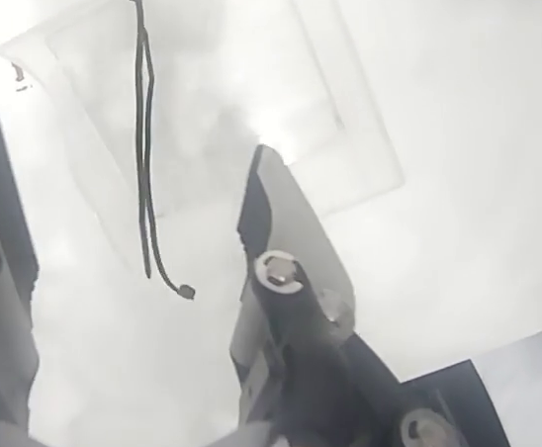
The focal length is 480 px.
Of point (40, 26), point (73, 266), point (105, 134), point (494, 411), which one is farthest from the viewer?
point (494, 411)

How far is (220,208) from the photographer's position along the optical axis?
7.73 inches

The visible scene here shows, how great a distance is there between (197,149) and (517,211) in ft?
0.431

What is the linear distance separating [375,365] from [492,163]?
0.141 meters

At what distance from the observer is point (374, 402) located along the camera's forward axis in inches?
3.42

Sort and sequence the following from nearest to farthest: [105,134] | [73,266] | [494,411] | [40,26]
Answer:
[40,26]
[105,134]
[73,266]
[494,411]

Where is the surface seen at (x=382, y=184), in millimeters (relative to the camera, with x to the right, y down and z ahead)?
(43, -16, 204)

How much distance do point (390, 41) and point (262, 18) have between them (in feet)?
0.152

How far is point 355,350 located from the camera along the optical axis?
9.4cm

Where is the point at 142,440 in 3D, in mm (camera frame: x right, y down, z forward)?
(-65, 113, 249)

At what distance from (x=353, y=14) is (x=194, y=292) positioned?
0.128 metres

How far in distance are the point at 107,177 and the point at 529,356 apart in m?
0.707

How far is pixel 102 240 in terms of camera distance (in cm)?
19.5

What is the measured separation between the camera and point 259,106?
0.180m

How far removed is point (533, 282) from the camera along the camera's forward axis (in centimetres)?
23.8

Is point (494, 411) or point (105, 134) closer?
point (105, 134)

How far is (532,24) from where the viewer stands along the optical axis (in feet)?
0.604

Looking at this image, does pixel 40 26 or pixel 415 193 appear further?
pixel 415 193

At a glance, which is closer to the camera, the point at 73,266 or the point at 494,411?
the point at 73,266

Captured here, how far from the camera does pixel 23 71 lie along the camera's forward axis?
157 mm

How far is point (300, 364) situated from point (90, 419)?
201 mm

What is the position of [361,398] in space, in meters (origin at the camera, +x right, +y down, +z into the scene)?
(0.014, 0.028, 0.087)

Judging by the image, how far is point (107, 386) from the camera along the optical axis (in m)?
0.231
